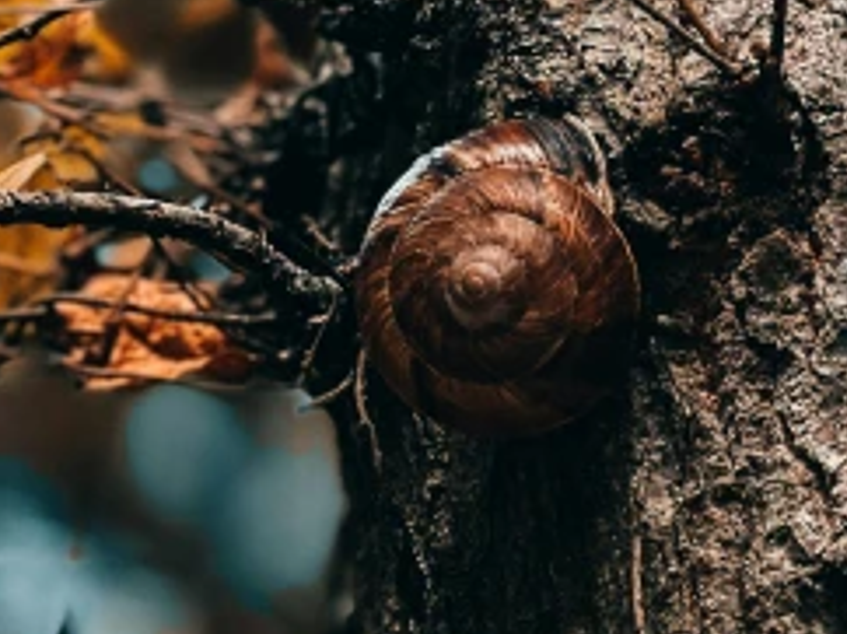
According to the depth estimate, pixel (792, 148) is 0.37 metres from the camera.
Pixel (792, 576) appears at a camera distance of 0.36 metres.
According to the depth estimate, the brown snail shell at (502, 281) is 0.35 metres from the camera.
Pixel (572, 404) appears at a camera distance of 0.37 metres.
